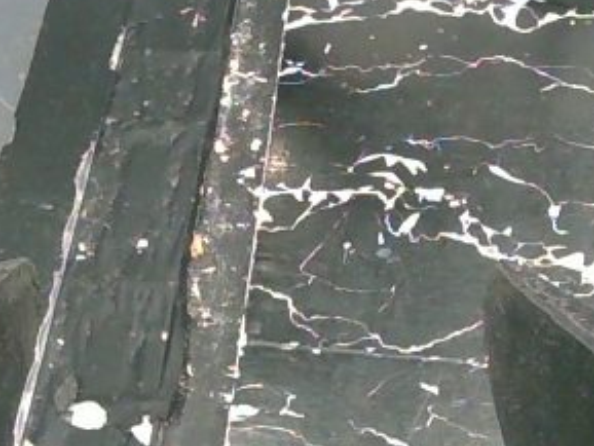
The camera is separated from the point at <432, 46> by 0.455m.
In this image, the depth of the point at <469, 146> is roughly 0.424m.
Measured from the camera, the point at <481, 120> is 0.430m away.
